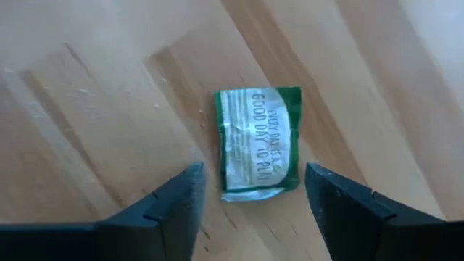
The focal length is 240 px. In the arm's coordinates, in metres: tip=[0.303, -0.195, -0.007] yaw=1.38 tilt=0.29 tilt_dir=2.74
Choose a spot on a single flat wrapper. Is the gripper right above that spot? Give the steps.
Single flat wrapper: pixel (259, 142)
Where the gripper would land: (258, 170)
Offset right in the picture ~ 0.000 m
Offset up in the picture ~ 0.013 m
Picture right, in the arm's axes = (cos(yaw), sin(yaw)) = (cos(1.38), sin(1.38)) = (0.190, 0.982)
Picture up, in the arm's axes = (-sin(yaw), cos(yaw)) = (-0.982, 0.190)
Move = offset right * picture right + offset up * picture up = 0.000 * (0.190, 0.982) + 0.013 * (-0.982, 0.190) = (-0.013, 0.002) m
New position = tip + move = (0.303, -0.195) + (-0.013, 0.002) = (0.290, -0.193) m
Length of the move = sqrt((-0.013)**2 + 0.002**2) = 0.013 m
Lined up (within 0.02 m)? 0.013 < 0.02, so yes
